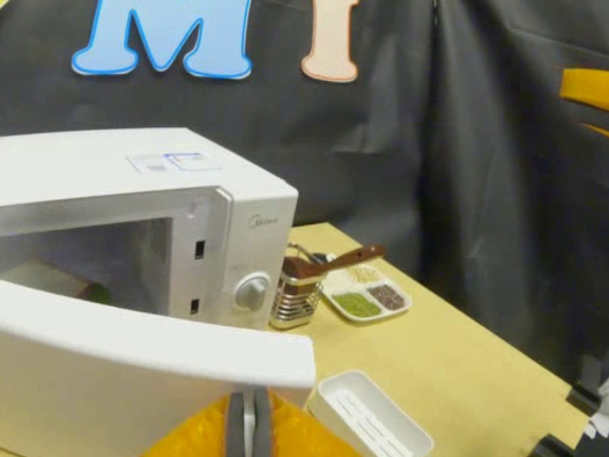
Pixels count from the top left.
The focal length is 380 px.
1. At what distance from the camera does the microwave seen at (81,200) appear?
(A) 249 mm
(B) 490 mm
(A) 249 mm
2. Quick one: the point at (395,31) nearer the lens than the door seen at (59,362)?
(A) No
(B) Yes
(A) No
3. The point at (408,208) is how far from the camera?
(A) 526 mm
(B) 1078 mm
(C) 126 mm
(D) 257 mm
(B) 1078 mm
